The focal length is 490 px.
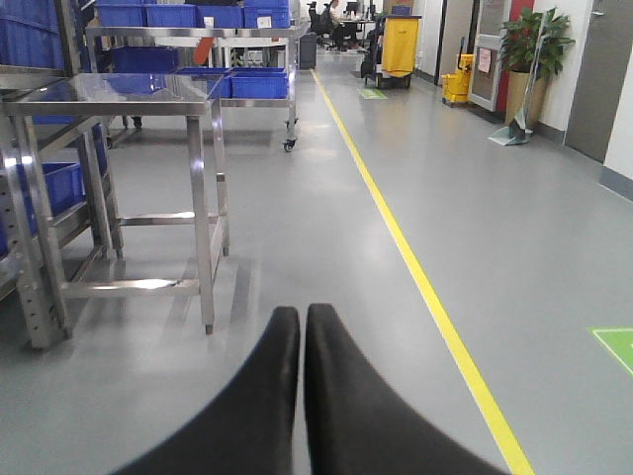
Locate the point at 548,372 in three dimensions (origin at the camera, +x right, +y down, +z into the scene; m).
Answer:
(0.738, 0.483, 1.516)

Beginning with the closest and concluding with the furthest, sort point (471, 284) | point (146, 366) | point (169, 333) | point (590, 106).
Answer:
point (146, 366) → point (169, 333) → point (471, 284) → point (590, 106)

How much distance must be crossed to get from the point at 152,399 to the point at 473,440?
0.87 meters

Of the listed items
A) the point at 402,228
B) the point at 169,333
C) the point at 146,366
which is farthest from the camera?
the point at 402,228

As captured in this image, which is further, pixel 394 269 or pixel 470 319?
pixel 394 269

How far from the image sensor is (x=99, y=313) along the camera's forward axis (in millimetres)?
1766

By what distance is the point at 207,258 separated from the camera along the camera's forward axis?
1.55m

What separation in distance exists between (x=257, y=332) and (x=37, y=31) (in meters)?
1.23

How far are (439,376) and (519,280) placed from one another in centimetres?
75.2

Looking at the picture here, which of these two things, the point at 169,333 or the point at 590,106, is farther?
the point at 590,106

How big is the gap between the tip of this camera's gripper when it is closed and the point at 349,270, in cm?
197.7

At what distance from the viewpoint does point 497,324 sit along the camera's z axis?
5.716ft

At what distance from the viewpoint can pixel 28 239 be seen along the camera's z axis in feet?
4.66

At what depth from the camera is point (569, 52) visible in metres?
3.92

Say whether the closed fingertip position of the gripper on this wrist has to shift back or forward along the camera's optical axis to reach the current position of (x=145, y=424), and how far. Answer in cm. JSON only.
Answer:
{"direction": "forward", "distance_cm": 118.3}

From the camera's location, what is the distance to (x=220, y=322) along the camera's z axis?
1726mm

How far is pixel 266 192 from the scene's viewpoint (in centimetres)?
293.1

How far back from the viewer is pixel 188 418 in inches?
52.25

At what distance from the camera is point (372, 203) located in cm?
280.5

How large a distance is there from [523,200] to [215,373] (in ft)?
7.08

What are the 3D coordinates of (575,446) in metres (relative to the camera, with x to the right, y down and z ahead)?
(0.682, 0.592, 1.260)

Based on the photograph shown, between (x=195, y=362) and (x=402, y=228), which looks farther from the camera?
(x=402, y=228)

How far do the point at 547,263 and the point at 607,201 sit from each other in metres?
1.05

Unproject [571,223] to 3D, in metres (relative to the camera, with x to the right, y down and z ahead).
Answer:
(1.383, 0.043, 2.596)

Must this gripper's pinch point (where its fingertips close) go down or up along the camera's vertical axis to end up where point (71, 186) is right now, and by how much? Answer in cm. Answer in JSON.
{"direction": "up", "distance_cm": 14.5}

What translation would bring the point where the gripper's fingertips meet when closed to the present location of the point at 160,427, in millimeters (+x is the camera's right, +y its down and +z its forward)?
(-386, 528, 1177)

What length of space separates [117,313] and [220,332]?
0.40 m
